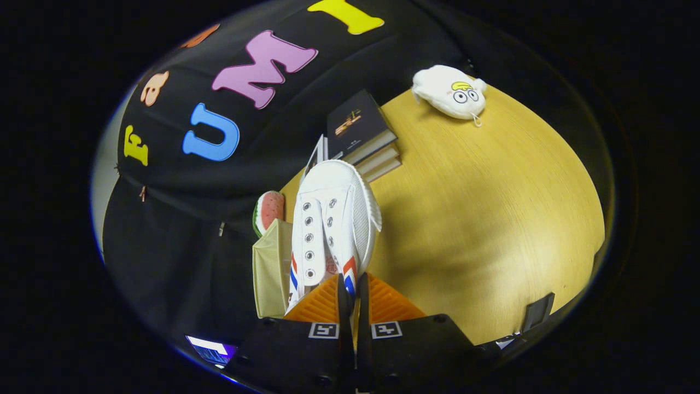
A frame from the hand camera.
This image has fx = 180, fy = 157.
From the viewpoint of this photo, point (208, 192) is 32 in away.
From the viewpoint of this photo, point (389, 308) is 3 in away.
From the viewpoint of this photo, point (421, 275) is 12 in away.
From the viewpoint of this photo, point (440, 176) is 13 in away.
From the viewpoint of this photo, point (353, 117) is 17 in away.
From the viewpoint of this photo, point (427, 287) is 11 in away.
